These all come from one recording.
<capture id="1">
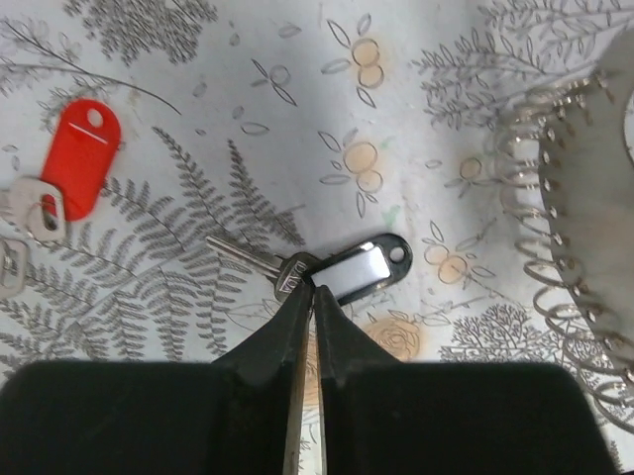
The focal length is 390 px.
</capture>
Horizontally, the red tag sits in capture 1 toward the left.
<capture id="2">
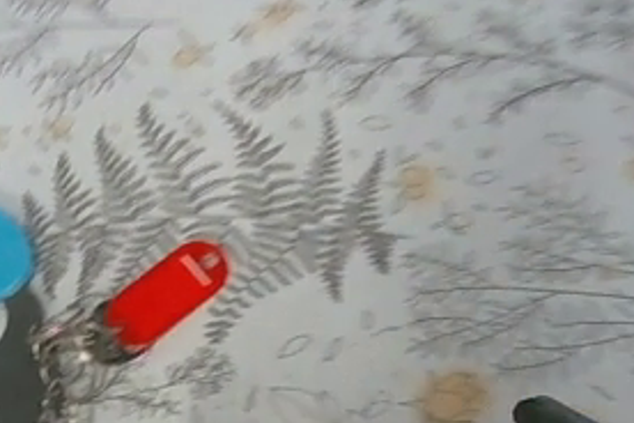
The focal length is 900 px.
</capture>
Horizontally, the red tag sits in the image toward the left.
